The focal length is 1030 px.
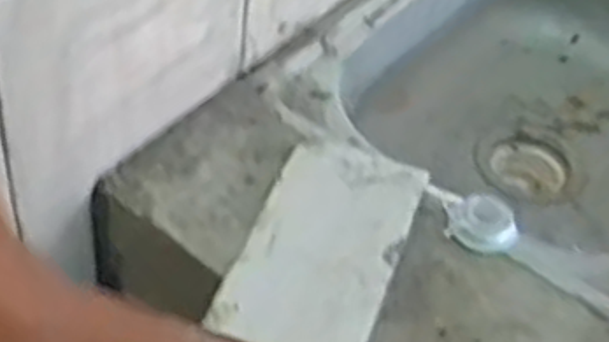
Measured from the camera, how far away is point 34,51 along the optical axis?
65.1 centimetres

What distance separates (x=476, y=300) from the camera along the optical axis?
0.758 meters

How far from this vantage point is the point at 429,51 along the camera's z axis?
1.111 meters

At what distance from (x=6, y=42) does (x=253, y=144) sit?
0.268 meters

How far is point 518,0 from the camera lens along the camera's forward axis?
112.3 cm

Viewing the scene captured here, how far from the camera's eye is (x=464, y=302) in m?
0.755

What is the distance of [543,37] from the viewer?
1.131 meters

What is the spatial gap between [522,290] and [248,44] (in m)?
0.303

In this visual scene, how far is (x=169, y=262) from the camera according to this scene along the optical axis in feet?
2.509

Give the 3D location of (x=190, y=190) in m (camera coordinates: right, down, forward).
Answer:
(-0.088, 0.015, 0.785)

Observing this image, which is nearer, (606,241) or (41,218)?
(41,218)

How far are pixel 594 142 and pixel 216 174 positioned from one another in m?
0.448

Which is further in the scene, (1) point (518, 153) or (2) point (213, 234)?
(1) point (518, 153)

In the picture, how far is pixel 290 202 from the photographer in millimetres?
779

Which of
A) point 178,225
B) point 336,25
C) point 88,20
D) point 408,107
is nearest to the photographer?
point 88,20

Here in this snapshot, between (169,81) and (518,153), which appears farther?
(518,153)

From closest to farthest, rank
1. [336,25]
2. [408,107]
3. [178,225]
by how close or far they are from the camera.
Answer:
[178,225]
[336,25]
[408,107]

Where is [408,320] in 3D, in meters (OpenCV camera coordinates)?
(0.071, 0.103, 0.715)

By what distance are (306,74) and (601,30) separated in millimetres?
386

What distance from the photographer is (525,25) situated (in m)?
1.125

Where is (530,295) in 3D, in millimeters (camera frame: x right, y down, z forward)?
(163, 90, 752)

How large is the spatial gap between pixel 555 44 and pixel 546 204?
0.206 meters
